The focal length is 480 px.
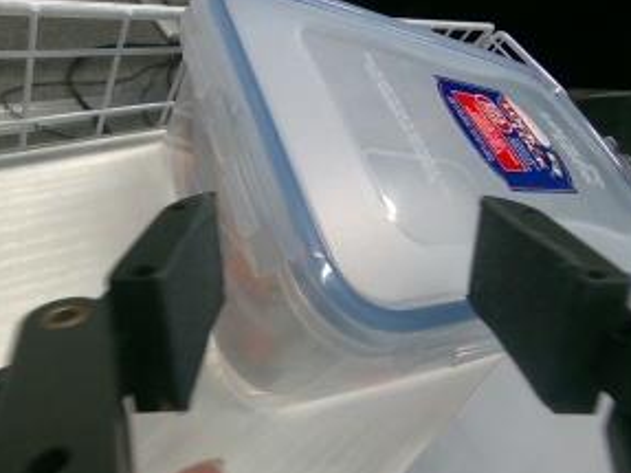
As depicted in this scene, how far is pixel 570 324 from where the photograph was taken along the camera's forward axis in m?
0.078

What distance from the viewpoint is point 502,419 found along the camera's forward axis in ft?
1.537

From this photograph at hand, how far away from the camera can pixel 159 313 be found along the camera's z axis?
0.249ft

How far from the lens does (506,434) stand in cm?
46.0

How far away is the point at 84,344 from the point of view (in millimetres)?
66

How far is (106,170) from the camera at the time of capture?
0.173 m

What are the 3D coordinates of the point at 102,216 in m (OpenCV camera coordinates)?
(-0.075, -0.007, 0.168)

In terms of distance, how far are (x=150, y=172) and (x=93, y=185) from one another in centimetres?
2.1

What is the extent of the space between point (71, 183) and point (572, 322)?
0.159 meters

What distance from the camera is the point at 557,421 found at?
502mm

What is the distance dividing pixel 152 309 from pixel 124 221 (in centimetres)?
10.5

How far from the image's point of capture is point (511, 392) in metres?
0.496

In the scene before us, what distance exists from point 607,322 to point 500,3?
1.267 m

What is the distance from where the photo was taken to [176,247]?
0.083 m

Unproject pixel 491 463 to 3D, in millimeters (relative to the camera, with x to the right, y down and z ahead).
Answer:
(161, 207, 430)

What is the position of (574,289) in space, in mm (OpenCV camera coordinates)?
(42, 9, 77)
